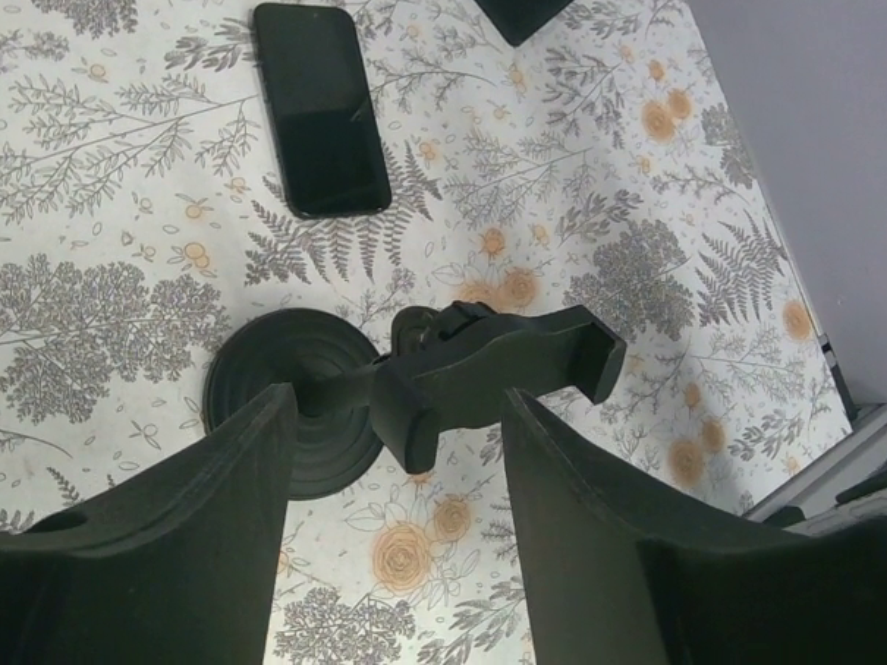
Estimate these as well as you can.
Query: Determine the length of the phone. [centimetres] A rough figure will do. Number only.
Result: 15
